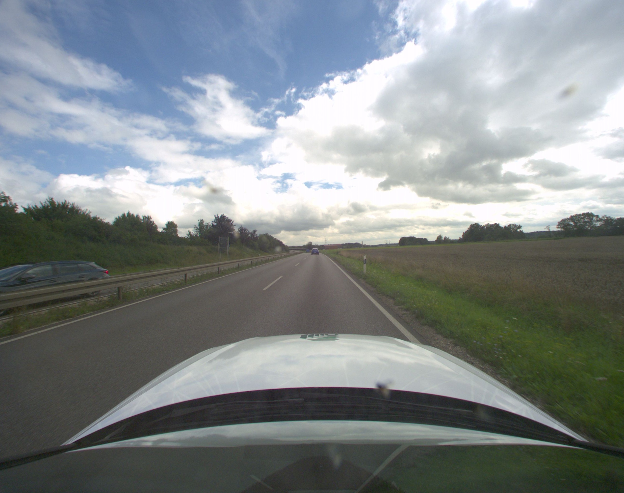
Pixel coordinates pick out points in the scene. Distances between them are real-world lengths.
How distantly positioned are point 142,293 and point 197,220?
6334cm

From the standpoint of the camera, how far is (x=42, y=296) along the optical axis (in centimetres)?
560

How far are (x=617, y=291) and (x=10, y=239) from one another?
130 ft

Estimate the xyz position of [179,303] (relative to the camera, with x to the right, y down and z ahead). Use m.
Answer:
(-3.98, 1.69, 6.82)

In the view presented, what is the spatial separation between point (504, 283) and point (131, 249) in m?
41.3

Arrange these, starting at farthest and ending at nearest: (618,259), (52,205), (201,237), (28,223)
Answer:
(201,237) > (52,205) > (28,223) > (618,259)

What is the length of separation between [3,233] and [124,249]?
1080 cm

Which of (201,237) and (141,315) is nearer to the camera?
(141,315)

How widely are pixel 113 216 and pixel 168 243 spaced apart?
979 cm

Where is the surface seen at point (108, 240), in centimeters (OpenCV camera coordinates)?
(-2819, -57, 3170)

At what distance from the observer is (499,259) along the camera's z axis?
15.3 meters

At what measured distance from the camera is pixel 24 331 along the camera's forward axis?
189 inches

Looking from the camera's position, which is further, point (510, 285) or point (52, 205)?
point (52, 205)

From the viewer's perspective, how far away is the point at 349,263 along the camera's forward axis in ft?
63.2

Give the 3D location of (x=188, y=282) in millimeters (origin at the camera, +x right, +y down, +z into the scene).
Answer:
(-6408, 1856, 11657)

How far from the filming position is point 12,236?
22836 millimetres

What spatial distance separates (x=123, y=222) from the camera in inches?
1704

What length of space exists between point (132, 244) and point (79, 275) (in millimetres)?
32593

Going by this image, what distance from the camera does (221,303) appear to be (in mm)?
6609

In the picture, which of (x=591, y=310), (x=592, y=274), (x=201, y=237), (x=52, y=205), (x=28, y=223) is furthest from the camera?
(x=201, y=237)

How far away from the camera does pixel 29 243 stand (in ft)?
75.0

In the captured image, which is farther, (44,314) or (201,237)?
(201,237)

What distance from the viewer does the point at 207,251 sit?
51156 millimetres
